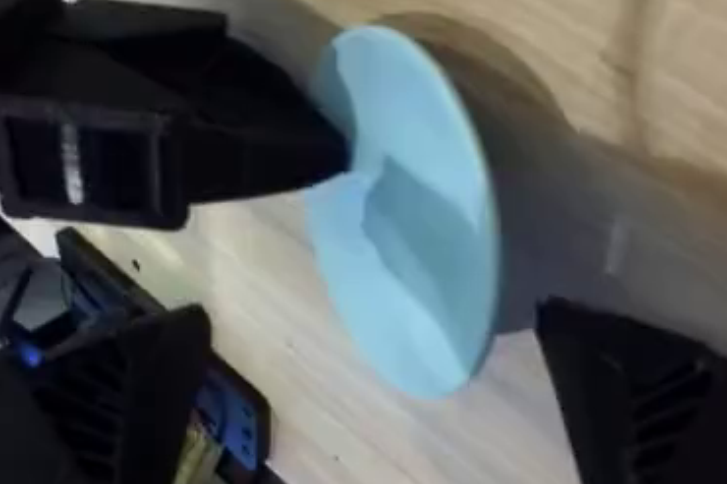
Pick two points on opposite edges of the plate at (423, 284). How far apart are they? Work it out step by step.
True size ≈ 11.1 cm
Edges: (357, 25), (443, 393)
Size in pixels = sqrt((443 - 357)^2 + (393 - 25)^2) = 378 px
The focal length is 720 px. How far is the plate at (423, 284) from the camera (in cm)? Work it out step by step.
Depth = focal length * true size / size in pixels = 720 * 11.1 / 378 = 21.1 cm
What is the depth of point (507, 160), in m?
0.21
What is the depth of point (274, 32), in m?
0.25
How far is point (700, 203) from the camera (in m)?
0.18
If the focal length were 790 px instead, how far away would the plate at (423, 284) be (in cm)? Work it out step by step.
Depth = focal length * true size / size in pixels = 790 * 11.1 / 378 = 23.2 cm
